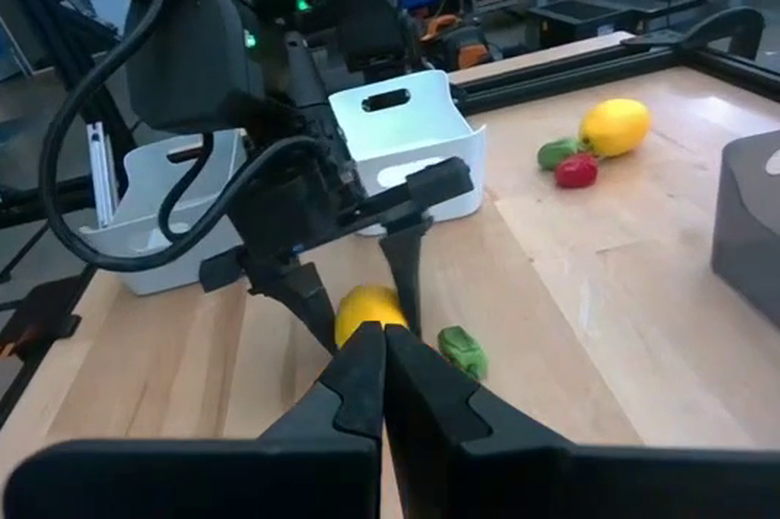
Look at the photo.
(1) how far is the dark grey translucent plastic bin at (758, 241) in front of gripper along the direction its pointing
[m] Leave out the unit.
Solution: 0.158
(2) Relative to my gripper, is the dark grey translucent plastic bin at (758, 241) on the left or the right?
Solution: right
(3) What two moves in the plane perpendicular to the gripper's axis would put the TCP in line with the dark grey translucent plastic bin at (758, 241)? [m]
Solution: right by 0.227, down by 0.029
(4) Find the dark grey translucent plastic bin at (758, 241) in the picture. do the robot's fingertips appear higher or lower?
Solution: lower
